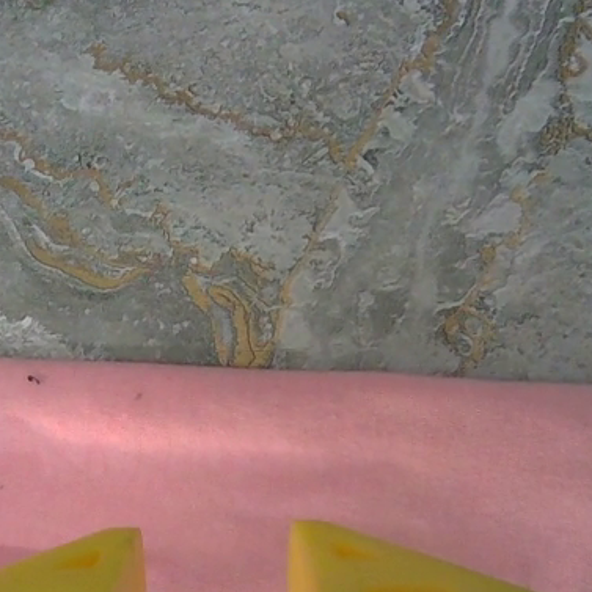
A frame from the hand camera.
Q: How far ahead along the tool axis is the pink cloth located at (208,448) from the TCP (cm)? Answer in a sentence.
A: The gripper's remaining advance to be level with the pink cloth located at (208,448) is 4.8 cm.
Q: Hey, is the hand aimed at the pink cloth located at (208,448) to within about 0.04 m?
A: yes
